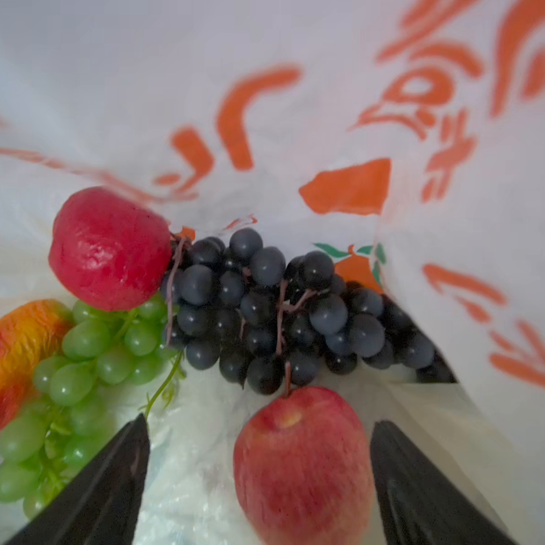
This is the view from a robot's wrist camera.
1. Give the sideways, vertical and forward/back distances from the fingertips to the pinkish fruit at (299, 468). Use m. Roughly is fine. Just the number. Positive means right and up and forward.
[+0.01, -0.03, +0.01]
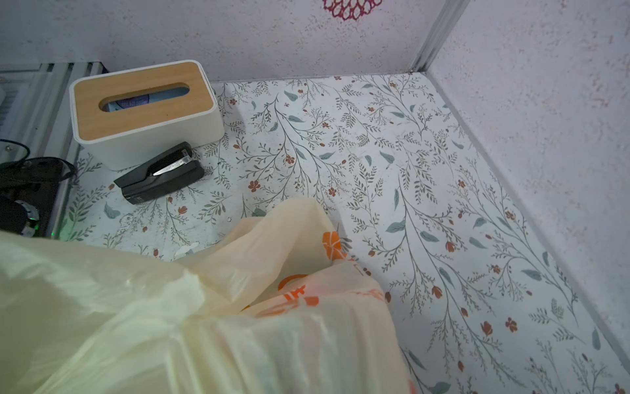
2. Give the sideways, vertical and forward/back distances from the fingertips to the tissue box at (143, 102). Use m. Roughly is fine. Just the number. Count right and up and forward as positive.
[-0.26, +0.05, +0.29]
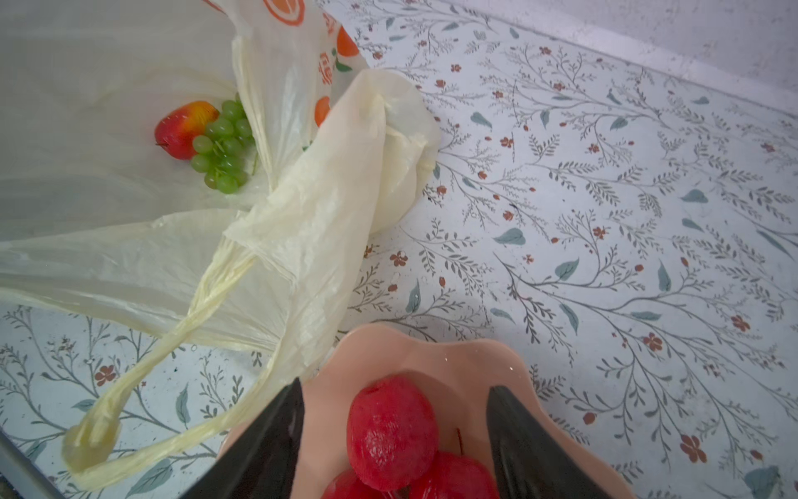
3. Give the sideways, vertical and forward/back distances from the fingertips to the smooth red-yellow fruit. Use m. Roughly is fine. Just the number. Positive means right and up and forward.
[-0.23, +0.06, +0.26]
